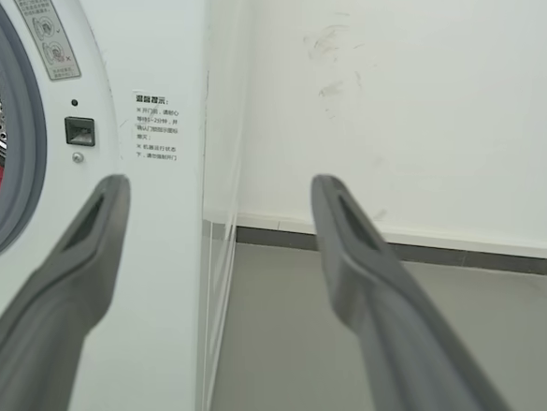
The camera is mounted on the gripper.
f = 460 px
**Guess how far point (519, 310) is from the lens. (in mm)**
Approximately 974 millimeters.

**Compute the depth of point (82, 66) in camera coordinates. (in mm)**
Approximately 307 millimeters.

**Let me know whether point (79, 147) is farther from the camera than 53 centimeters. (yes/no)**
No.

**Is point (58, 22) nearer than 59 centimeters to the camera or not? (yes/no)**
Yes.

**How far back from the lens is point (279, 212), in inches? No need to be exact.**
Approximately 41 inches.

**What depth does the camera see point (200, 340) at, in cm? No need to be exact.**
Approximately 43 centimeters.

